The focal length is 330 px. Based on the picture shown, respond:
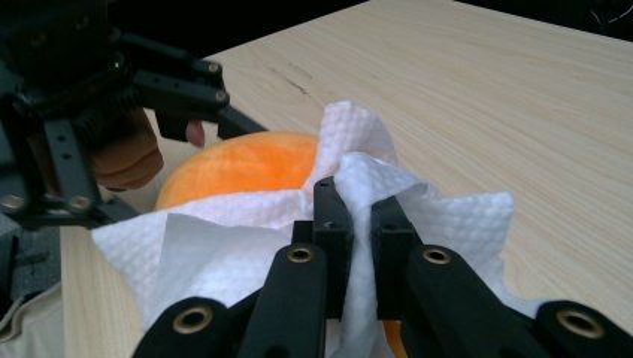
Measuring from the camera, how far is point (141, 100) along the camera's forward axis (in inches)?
6.95

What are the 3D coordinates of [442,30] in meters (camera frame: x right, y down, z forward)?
(0.176, -0.207, 0.450)

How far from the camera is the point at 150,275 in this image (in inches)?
3.79

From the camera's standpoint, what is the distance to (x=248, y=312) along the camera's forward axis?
6.2 centimetres

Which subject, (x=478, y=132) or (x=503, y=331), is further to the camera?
(x=478, y=132)

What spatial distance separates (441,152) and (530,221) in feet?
0.28

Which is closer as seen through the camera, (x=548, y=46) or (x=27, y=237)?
(x=548, y=46)

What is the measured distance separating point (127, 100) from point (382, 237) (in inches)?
6.43

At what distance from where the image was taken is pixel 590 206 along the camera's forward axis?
21.8 cm

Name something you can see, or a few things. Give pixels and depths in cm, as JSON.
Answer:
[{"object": "white tissue", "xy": [226, 246], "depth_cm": 9.1}]

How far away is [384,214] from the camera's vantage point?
3.20 inches

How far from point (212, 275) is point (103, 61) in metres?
0.15

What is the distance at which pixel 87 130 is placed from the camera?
16.1 cm

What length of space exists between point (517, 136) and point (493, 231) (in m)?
0.22

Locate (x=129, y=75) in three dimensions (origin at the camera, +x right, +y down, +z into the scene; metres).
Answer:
(-0.102, -0.057, 0.176)

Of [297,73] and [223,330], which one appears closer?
[223,330]

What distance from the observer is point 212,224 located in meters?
0.10

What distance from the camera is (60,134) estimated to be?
14.6cm
